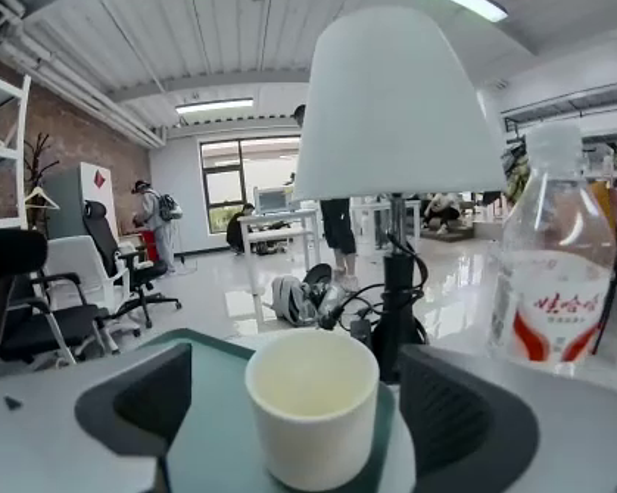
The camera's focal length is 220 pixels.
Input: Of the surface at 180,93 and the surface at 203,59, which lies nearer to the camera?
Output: The surface at 203,59 is the nearer one.
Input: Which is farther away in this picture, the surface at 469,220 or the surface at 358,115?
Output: It would be the surface at 469,220.
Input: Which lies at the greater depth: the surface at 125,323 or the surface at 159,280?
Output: The more distant is the surface at 159,280.
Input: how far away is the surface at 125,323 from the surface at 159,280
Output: 1.47 m
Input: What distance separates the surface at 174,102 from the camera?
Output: Around 2.97 m.
